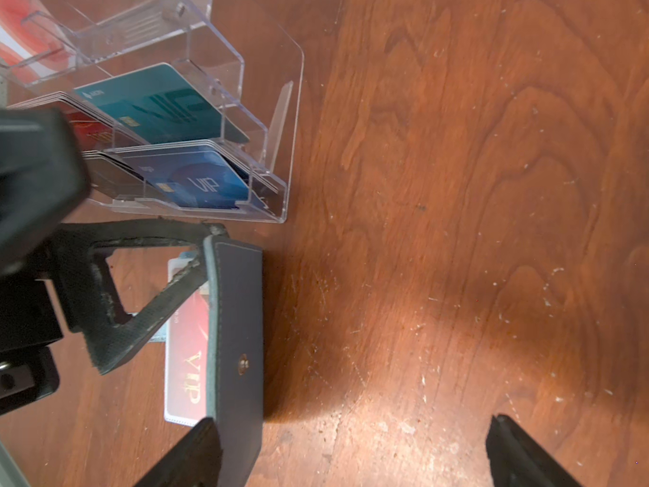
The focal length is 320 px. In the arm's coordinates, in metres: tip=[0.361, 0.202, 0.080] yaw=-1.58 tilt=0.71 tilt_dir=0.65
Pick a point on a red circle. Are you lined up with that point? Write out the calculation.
Red circle: pixel (4, 37)
Going straight down, the gripper lands at: (417, 370)
Error right in the image ≈ -0.235 m
Error up in the image ≈ 0.183 m
Image right, in the arm's axes = (cos(yaw), sin(yaw)) = (cos(-1.58), sin(-1.58)) = (-0.009, -1.000)
Image up, in the arm's axes = (-sin(yaw), cos(yaw)) = (1.000, -0.009)
Move = error right × image right + error up × image up = -0.235 × (-0.009, -1.000) + 0.183 × (1.000, -0.009) = (0.185, 0.233) m
Target = tip + move = (0.361, 0.202) + (0.185, 0.233) = (0.546, 0.435) m
Distance to move = √(0.185² + 0.233²) = 0.298 m
Lined up (within 0.02 m)? 0.298 ≥ 0.02, so no
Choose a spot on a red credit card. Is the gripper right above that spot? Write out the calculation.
Red credit card: pixel (185, 363)
Going straight down, the gripper lands at: (417, 370)
Error right in the image ≈ -0.138 m
Error up in the image ≈ -0.006 m, ignoring height (the point only appears above the landing spot because of the viewpoint)
Image right, in the arm's axes = (cos(yaw), sin(yaw)) = (cos(-1.58), sin(-1.58)) = (-0.009, -1.000)
Image up, in the arm's axes = (-sin(yaw), cos(yaw)) = (1.000, -0.009)
Move = error right × image right + error up × image up = -0.138 × (-0.009, -1.000) + (-0.006) × (1.000, -0.009) = (-0.005, 0.138) m
Target = tip + move = (0.361, 0.202) + (-0.005, 0.138) = (0.356, 0.340) m
Distance to move = √((-0.005)² + 0.138²) = 0.138 m
Lined up (within 0.02 m)? 0.138 ≥ 0.02, so no
